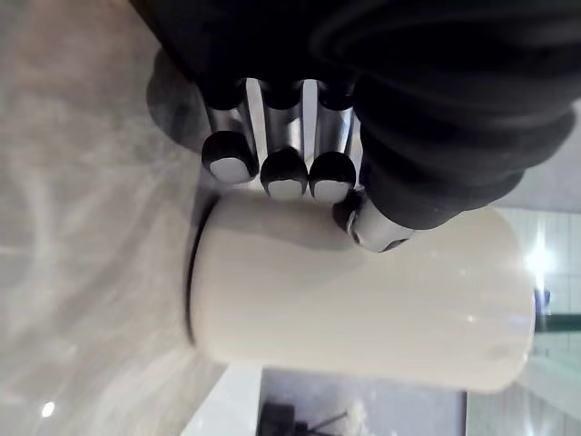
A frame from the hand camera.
The straight-line distance between the surface at (112,90) and the surface at (251,135) is 55 millimeters.
The depth of the surface at (521,328) is 118 millimeters.
The Euclidean distance from the surface at (521,328) to the surface at (235,173) measures 138 millimeters.
The surface at (415,88) and the surface at (66,333) sit about 102 millimeters from each other.
Relative to the camera, the surface at (66,333) sits at a depth of 74 millimeters.
Looking through the camera, the surface at (415,88) is about 50 millimeters away.
The camera's distance to the surface at (323,337) comes out to 128 millimeters.
